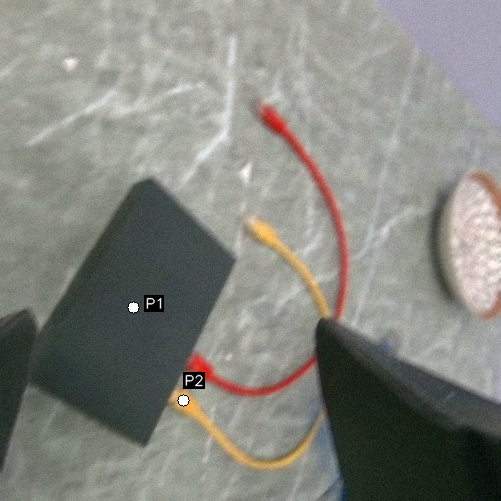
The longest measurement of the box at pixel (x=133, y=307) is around 0.158m.
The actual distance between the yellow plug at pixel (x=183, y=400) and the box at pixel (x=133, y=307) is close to 0.084m.
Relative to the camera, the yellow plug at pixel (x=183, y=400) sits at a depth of 0.367m.
